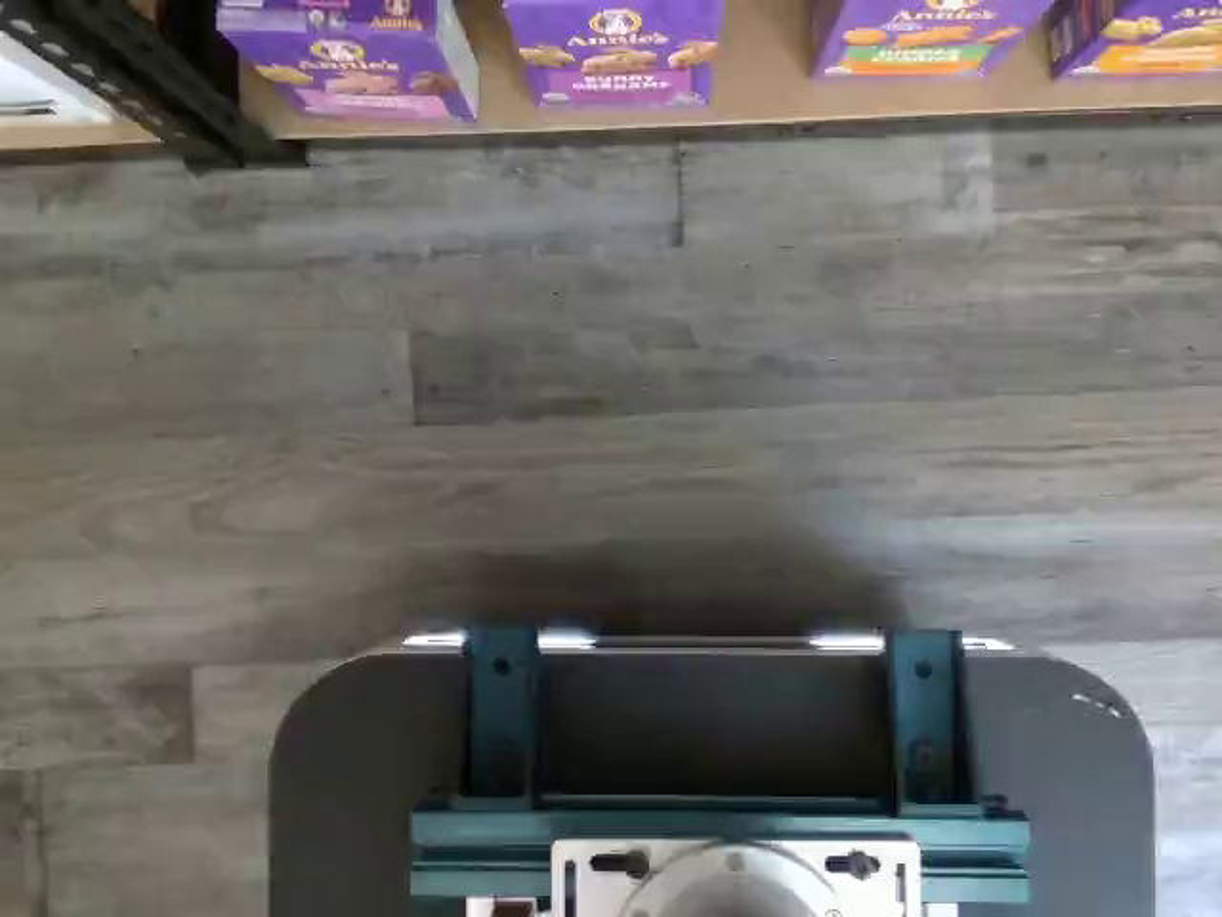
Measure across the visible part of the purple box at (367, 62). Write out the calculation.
Physical size ≈ 14.6 cm
Edge pixels: (243, 62), (459, 62)
Size in the image = 459 - 243 = 216 px
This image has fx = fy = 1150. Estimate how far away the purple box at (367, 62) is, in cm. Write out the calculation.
Distance = focal length * physical size / size in the image = 1150 * 14.6 / 216 = 77.7 cm
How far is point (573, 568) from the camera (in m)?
0.988
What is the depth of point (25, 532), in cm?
100.2
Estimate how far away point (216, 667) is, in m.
0.996
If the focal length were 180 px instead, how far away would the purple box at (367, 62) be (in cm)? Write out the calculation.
Distance = focal length * physical size / size in the image = 180 * 14.6 / 216 = 12.2 cm
